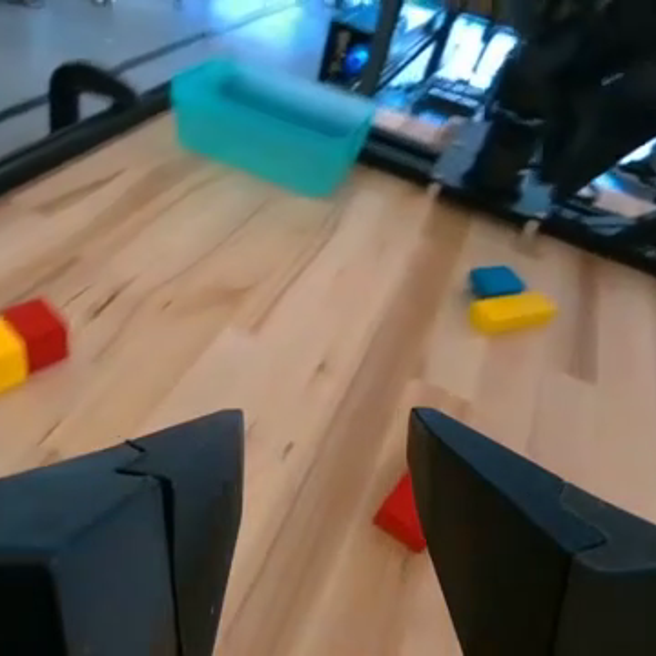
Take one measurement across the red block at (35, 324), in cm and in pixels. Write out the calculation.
True size ≈ 3.9 cm
Opposite edges: (25, 302), (53, 361)
Size in pixels = √((53 − 25)² + (361 − 302)²) = 65 px
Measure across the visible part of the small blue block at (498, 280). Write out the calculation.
True size ≈ 4.2 cm
Opposite edges: (470, 284), (517, 278)
Size in pixels = √((517 − 470)² + (284 − 278)²) = 47 px
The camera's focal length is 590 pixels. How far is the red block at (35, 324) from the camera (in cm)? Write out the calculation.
Depth = focal length × true size ÷ size in pixels = 590 × 3.9 ÷ 65 = 35.4 cm
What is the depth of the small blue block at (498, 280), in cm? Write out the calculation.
Depth = focal length × true size ÷ size in pixels = 590 × 4.2 ÷ 47 = 52.7 cm
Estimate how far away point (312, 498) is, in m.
0.332
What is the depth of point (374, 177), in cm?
64.0
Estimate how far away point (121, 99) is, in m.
0.608
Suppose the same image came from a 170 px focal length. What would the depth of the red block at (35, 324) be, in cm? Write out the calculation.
Depth = focal length × true size ÷ size in pixels = 170 × 3.9 ÷ 65 = 10.2 cm
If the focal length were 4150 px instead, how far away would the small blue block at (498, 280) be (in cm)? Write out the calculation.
Depth = focal length × true size ÷ size in pixels = 4150 × 4.2 ÷ 47 = 370.9 cm
